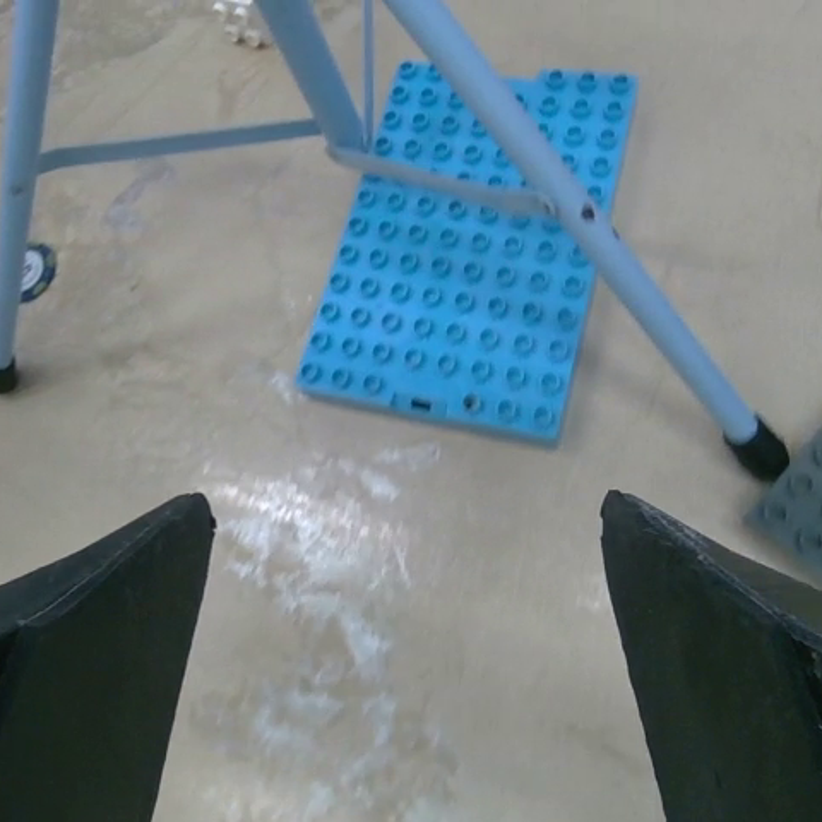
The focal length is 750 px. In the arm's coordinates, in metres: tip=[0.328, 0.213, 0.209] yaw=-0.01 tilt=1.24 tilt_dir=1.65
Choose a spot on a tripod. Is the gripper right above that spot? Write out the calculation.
Tripod: at (553, 197)
Spot straight below the gripper: (515, 655)
Gap right in the picture ≈ 0.037 m
Gap up in the picture ≈ 0.127 m
Picture right, in the arm's axes = (cos(yaw), sin(yaw)) = (cos(-0.01), sin(-0.01)) = (1.000, -0.010)
Picture up, in the arm's axes = (-sin(yaw), cos(yaw)) = (0.010, 1.000)
Move = gap right × picture right + gap up × picture up = 0.037 × (1.000, -0.010) + 0.127 × (0.010, 1.000) = (0.038, 0.127) m
Goal = tip + move = (0.328, 0.213) + (0.038, 0.127) = (0.366, 0.340) m
Distance to move = √(0.038² + 0.127²) = 0.133 m
Lined up (within 0.02 m)? 0.133 ≥ 0.02, so no
